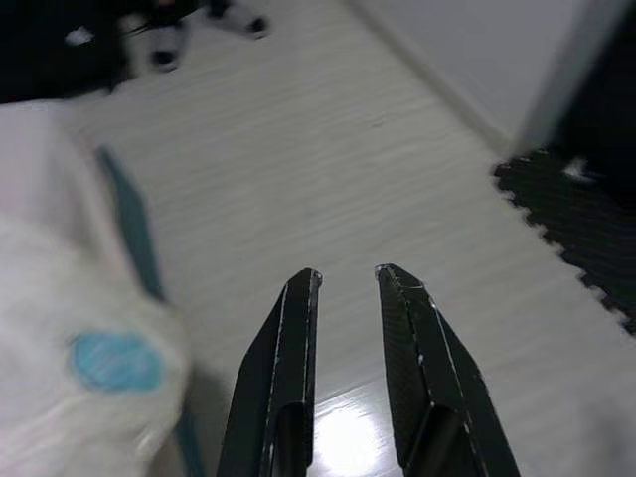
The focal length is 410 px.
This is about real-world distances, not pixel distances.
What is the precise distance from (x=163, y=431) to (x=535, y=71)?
2.848 feet

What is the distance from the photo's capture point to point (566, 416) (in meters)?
0.755

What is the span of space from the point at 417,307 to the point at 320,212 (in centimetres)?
85.5

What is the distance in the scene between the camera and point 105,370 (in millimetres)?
399

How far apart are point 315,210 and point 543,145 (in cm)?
55.4

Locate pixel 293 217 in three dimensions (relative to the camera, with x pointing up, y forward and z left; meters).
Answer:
(0.046, 0.936, 0.066)

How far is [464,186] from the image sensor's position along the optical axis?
94.2 centimetres

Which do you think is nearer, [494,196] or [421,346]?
[421,346]

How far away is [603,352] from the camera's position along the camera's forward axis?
777 millimetres

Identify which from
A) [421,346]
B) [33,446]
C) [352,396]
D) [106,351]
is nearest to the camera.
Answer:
[421,346]

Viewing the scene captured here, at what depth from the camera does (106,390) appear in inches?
15.28

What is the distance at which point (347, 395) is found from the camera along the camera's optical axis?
0.738 metres

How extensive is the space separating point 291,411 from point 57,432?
1.245ft

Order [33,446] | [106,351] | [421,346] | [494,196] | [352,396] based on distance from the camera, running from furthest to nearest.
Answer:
[494,196]
[352,396]
[106,351]
[33,446]
[421,346]

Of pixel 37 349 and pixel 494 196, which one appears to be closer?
pixel 37 349

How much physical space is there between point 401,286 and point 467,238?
0.833m

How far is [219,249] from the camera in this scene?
908 millimetres

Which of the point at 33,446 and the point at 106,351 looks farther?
the point at 106,351

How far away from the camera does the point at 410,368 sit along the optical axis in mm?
76

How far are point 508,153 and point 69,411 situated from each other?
942 millimetres

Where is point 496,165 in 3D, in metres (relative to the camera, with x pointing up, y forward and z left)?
(0.169, 0.952, -0.408)

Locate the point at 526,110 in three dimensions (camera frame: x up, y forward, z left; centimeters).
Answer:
(26.4, 84.5, -42.5)

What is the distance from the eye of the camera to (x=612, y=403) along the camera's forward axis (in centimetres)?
75.8
